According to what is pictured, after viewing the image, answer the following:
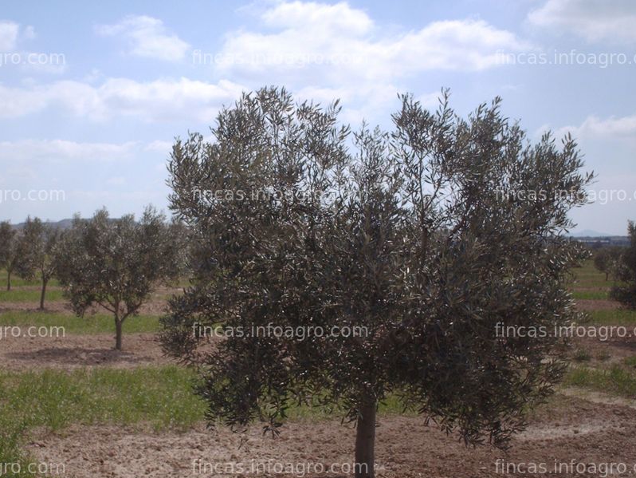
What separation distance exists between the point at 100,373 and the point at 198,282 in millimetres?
11867

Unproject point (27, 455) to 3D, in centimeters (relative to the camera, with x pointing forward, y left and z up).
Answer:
(1084, 524, -389)

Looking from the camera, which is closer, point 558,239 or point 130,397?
point 558,239

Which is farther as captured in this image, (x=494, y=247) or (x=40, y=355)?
(x=40, y=355)

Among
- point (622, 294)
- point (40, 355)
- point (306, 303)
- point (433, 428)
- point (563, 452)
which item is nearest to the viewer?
point (306, 303)

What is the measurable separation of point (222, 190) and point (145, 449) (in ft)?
21.0

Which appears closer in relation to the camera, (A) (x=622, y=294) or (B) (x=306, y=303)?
(B) (x=306, y=303)

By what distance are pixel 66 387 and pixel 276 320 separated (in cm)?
1033

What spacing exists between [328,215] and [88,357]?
58.7 feet

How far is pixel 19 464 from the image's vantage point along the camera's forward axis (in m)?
9.80

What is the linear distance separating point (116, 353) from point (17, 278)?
178 ft

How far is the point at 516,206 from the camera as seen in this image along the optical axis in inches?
350

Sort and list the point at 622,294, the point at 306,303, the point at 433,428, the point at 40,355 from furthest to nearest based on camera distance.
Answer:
the point at 622,294 > the point at 40,355 > the point at 433,428 > the point at 306,303

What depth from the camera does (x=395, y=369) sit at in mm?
8550

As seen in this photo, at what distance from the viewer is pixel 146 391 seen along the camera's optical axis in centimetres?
1660

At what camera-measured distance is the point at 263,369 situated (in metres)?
8.46

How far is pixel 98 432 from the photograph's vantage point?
13115mm

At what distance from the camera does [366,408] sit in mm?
9884

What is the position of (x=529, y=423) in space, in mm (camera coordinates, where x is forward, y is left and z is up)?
(15093, -5044, -4386)

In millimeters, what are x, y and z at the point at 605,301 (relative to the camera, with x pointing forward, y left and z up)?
(48388, -22117, -4723)

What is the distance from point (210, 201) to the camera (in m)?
8.80

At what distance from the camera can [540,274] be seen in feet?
28.5

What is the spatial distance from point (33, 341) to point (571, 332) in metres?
23.5
